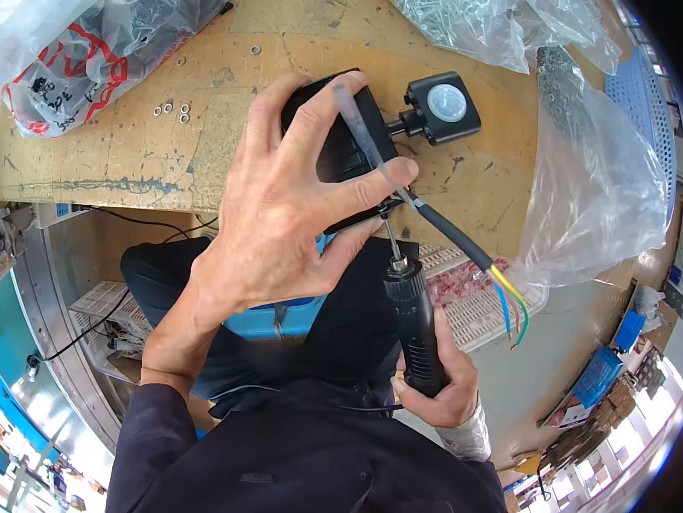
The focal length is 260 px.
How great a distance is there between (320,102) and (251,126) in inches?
1.65

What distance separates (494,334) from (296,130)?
3.650ft

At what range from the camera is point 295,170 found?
13.5 centimetres

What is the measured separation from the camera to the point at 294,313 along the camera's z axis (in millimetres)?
542

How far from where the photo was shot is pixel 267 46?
0.487ft

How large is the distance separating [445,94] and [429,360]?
8.58 inches

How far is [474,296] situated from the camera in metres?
1.12

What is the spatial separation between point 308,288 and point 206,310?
0.09 metres

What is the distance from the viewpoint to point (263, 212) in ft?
0.45

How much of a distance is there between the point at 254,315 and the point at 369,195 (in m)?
0.48

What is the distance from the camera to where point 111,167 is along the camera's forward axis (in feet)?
0.52

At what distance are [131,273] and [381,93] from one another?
53.9 centimetres

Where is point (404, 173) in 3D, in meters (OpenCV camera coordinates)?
(0.040, -0.051, 0.156)

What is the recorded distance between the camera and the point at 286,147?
5.11 inches

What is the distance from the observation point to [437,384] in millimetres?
240

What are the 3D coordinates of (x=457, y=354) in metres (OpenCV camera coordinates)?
(0.111, 0.090, 0.218)

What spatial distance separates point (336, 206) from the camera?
0.14 metres

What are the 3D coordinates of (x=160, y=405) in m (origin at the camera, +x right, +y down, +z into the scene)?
(-0.178, 0.154, 0.186)
